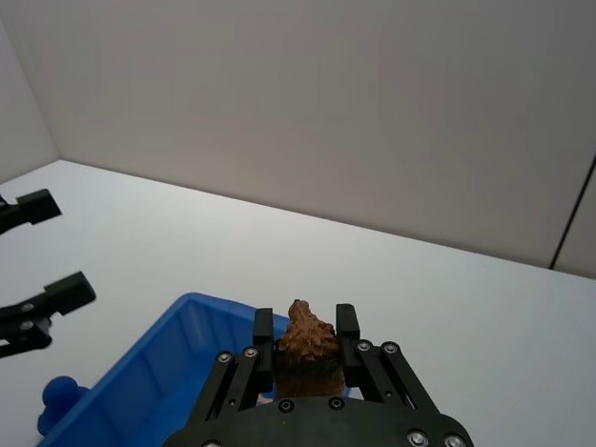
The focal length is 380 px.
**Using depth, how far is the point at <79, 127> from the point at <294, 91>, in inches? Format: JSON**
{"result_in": 20.1}

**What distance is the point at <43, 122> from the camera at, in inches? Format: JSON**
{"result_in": 31.2}

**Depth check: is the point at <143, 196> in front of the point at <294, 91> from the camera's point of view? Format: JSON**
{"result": false}

